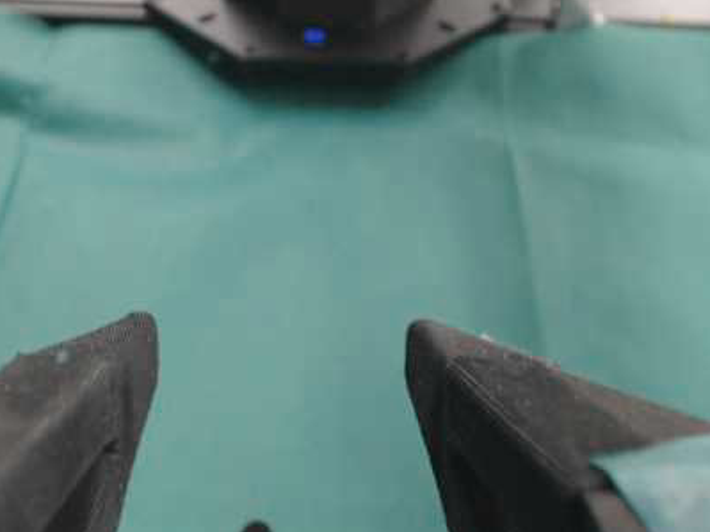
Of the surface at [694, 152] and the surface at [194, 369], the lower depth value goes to the surface at [194, 369].
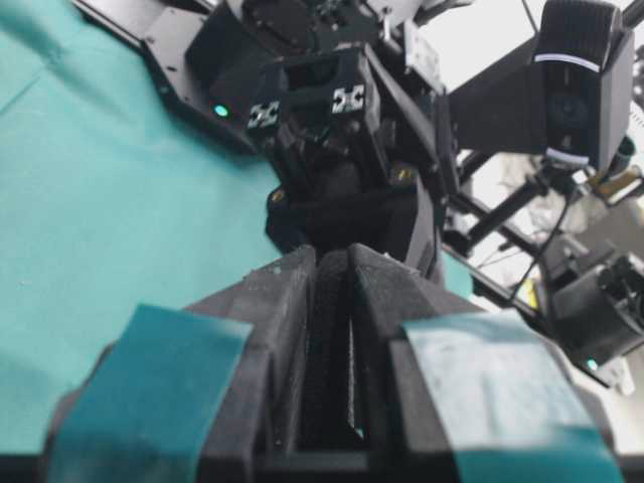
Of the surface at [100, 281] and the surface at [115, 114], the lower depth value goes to the surface at [100, 281].
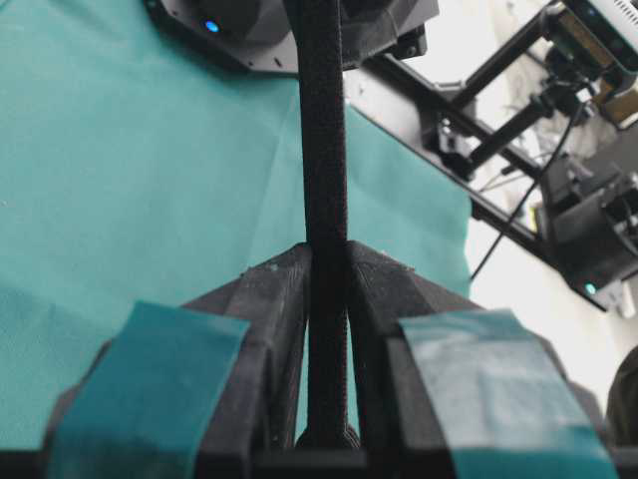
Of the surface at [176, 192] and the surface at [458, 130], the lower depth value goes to the surface at [176, 192].
